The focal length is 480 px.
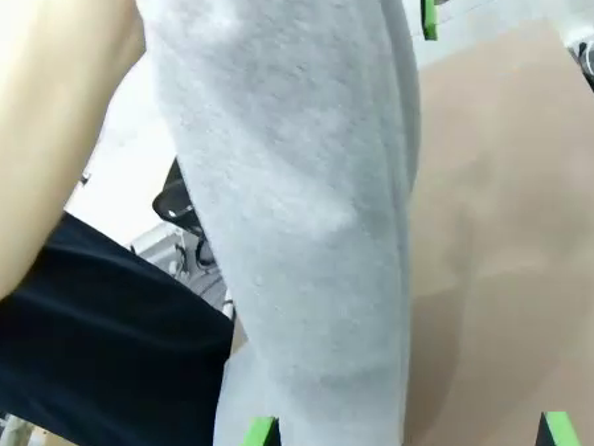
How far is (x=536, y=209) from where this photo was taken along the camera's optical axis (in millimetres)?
498

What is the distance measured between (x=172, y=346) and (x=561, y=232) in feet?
1.728

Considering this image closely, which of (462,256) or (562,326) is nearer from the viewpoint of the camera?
(562,326)

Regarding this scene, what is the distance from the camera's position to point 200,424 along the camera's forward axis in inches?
25.16

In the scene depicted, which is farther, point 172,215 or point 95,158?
point 95,158

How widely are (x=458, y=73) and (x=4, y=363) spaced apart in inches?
30.36

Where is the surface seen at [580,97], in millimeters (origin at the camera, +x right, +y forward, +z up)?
(370, 542, 174)

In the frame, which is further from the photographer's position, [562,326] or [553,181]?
[553,181]

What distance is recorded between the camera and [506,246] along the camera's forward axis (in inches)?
19.66

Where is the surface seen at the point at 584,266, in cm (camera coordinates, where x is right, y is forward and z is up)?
(29.1, 42.4, -4.0)

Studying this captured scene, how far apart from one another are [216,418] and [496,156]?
0.524m

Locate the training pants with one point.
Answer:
[300, 200]

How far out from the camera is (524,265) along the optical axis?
0.471 m

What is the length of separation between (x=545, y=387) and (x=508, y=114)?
1.240 ft

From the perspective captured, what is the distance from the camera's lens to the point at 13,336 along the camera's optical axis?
491 millimetres

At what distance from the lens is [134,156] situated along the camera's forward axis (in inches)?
60.80

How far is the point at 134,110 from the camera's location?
2.097 metres

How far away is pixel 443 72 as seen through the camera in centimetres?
74.8
